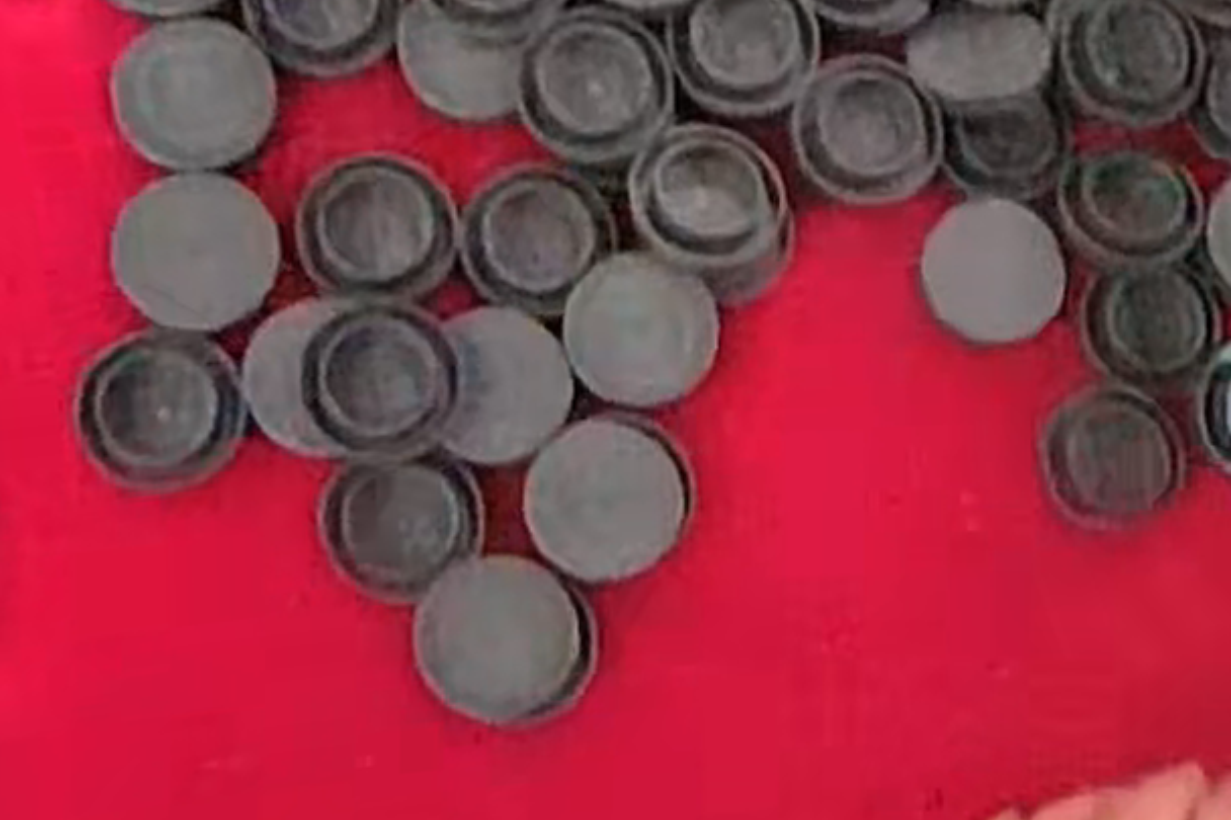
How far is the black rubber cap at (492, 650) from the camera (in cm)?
33.8
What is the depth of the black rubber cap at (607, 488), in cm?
34.5
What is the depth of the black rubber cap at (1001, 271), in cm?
36.7
